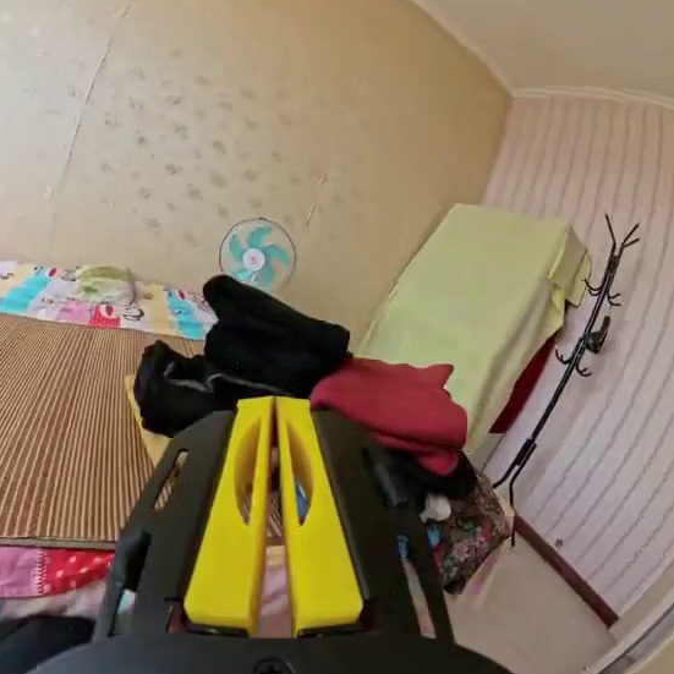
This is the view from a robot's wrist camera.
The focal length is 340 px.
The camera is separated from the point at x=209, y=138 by 1.35 m.
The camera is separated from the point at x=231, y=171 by 1.43 m.
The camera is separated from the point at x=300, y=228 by 1.65 m.
